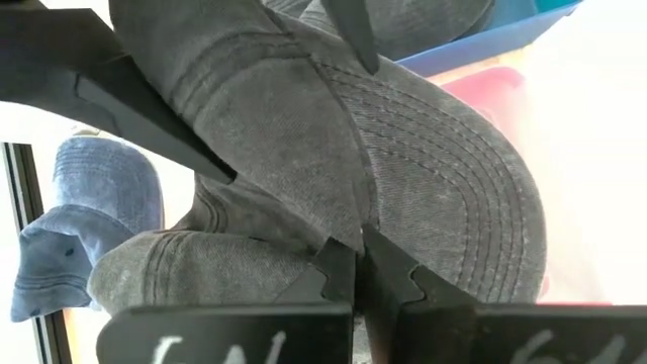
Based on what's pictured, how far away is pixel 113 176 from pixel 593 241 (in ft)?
1.440

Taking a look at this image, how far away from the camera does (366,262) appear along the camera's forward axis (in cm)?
8.3

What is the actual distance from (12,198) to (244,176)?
0.454 metres

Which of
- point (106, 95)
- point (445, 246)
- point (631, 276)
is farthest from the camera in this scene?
point (631, 276)

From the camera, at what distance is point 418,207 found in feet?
0.350

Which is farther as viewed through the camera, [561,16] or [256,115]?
[561,16]

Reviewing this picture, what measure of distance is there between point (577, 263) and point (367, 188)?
249mm

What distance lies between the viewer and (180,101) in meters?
0.097

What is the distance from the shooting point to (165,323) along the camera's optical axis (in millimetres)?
35

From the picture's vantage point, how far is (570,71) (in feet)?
0.865

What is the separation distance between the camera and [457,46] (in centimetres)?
24.2

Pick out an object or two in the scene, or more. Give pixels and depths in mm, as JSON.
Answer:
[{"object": "stitched brim", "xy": [455, 182], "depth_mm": 108}]

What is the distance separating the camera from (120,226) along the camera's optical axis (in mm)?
324

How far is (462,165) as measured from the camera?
109 mm

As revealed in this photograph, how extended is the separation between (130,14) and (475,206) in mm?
122

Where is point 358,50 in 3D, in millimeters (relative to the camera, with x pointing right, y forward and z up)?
(9, 94, 39)

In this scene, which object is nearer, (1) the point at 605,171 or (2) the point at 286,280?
(2) the point at 286,280

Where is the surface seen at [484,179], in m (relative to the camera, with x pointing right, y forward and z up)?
(0.053, 0.110, 0.002)
